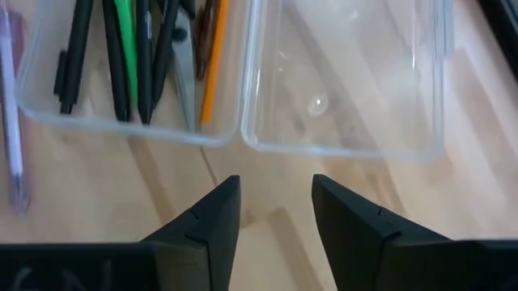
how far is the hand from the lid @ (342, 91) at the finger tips Close to 16.0 centimetres.
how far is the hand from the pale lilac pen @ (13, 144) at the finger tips Close to 17.2 centimetres.
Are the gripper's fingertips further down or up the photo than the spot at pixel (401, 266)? In the photo, the gripper's fingertips appear further up.
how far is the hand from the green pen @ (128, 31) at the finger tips Close to 15.9 centimetres.
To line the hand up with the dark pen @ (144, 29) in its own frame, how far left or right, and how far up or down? The sideways and vertical offset from the gripper's axis to the dark pen @ (144, 29) is 9.1 centimetres to the left and 6.8 centimetres up.
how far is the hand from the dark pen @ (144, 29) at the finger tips Close to 15.4 centimetres.
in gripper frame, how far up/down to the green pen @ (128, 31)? In gripper coordinates, the vertical correction needed to align with the green pen @ (128, 31) is 6.7 centimetres up.
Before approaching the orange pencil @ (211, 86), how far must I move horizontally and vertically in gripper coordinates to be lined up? The gripper should go 4.7 centimetres to the left and 2.8 centimetres up.
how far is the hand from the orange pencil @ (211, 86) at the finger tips Close to 12.3 centimetres.
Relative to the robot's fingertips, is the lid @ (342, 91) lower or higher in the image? The lid @ (342, 91) is higher in the image.
